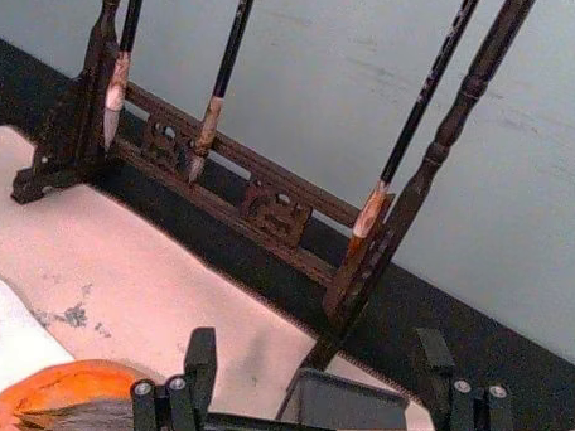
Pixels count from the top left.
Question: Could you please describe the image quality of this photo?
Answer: Grainy and slightly soft

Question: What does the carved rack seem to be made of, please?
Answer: Dark wood

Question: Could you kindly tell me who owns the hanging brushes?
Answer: I'm sorry, but I can't tell from the photo who owns the brushes.

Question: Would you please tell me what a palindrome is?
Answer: A palindrome is a word or phrase that reads the same forwards and backwards, such as "level".

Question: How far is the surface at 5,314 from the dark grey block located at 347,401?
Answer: Approx. 7.7 inches.

